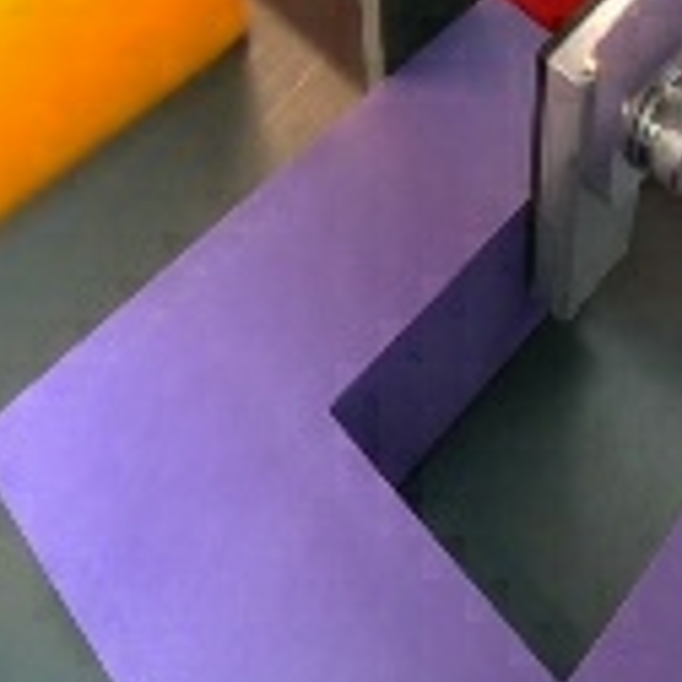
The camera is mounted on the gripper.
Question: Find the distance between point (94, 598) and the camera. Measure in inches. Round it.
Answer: 5 in

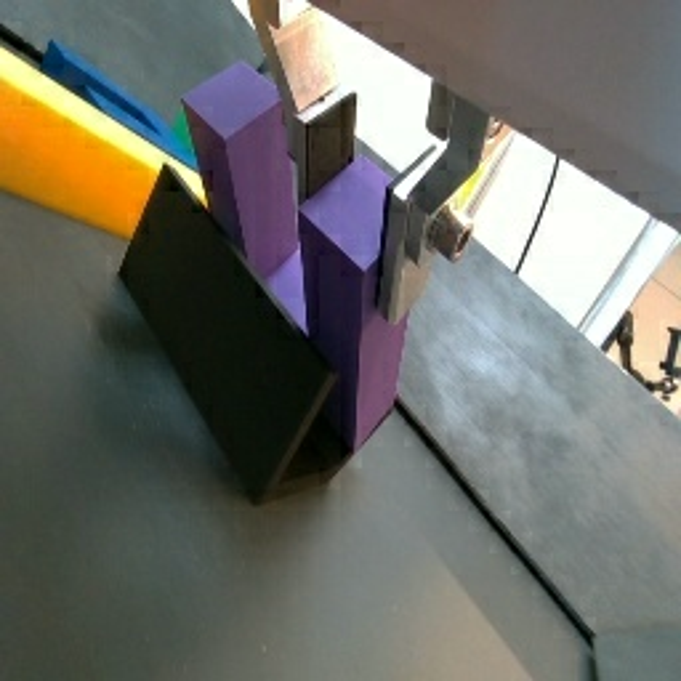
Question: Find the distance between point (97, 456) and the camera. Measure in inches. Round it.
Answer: 5 in

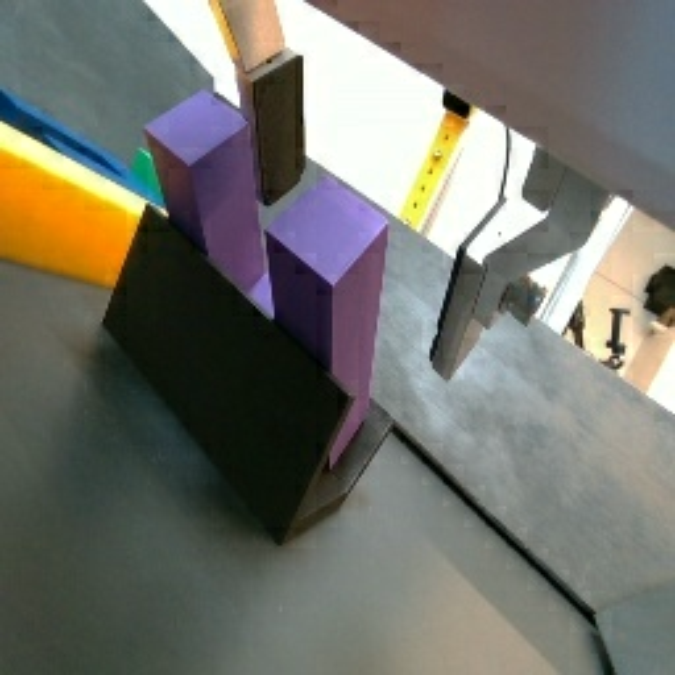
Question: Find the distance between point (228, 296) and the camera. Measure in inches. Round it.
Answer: 6 in

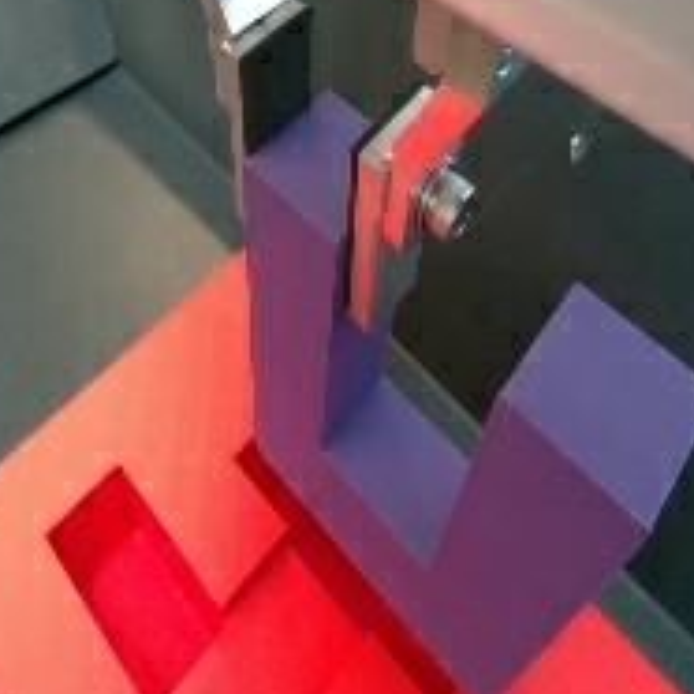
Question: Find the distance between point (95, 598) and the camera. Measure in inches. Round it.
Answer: 9 in

